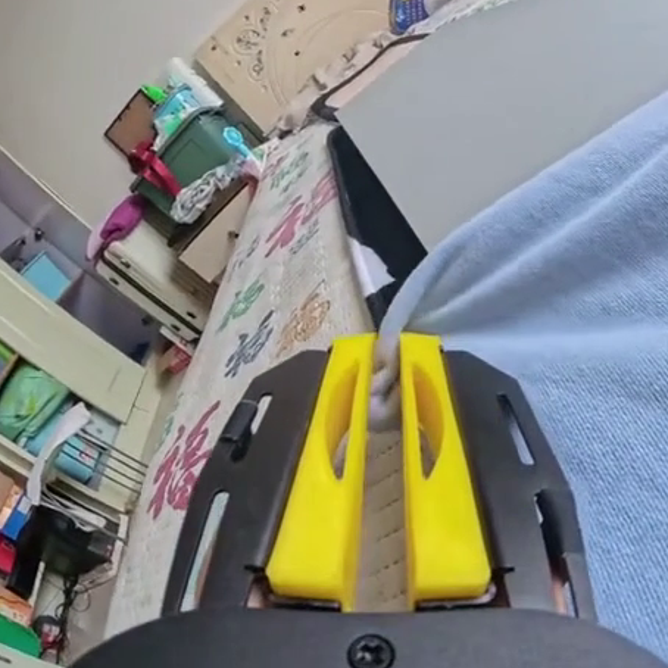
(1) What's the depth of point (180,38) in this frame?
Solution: Roughly 1.69 meters
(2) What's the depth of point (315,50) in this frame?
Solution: Roughly 1.66 meters
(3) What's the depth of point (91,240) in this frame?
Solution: Roughly 1.90 meters
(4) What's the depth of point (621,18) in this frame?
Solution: Roughly 0.26 meters
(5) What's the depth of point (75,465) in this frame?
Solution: Roughly 1.73 meters
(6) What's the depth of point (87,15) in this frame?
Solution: Roughly 1.58 meters
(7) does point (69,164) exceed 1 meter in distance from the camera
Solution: Yep
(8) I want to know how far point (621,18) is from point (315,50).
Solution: Roughly 1.77 meters
